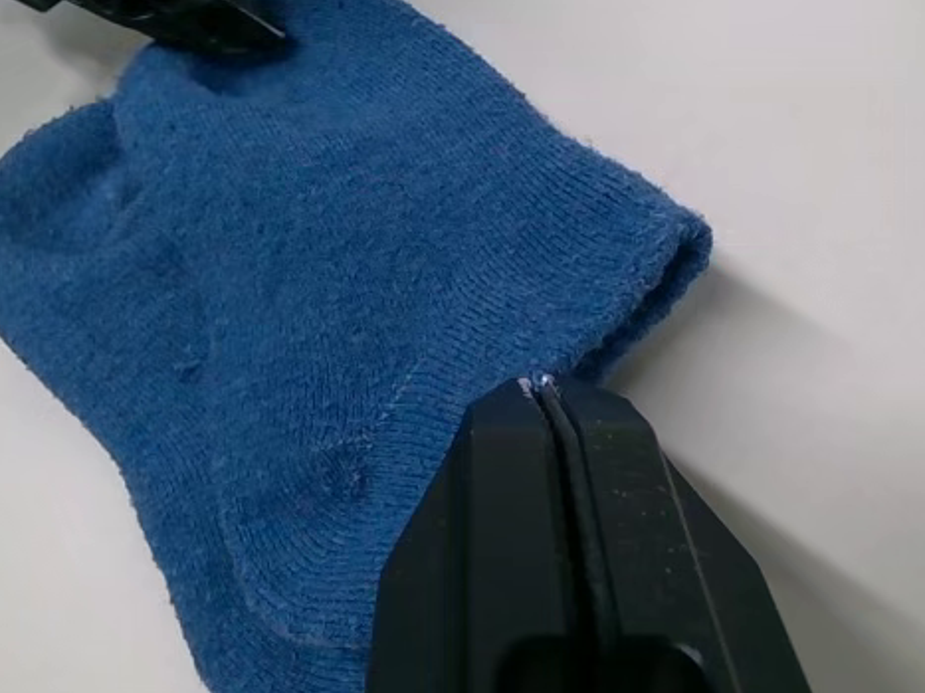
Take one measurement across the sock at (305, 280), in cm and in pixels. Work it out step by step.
Physical span ≈ 10.8 cm
Edge pixels: (140, 520), (467, 47)
Span in the image = √((467 − 140)² + (520 − 47)²) = 575 px
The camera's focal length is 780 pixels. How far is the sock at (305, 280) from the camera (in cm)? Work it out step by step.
Depth = focal length × physical span ÷ span in the image = 780 × 10.8 ÷ 575 = 14.7 cm
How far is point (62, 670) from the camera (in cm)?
13.9
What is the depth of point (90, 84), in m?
0.226
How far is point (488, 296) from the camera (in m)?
0.121
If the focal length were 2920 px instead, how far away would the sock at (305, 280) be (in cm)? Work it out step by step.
Depth = focal length × physical span ÷ span in the image = 2920 × 10.8 ÷ 575 = 54.8 cm
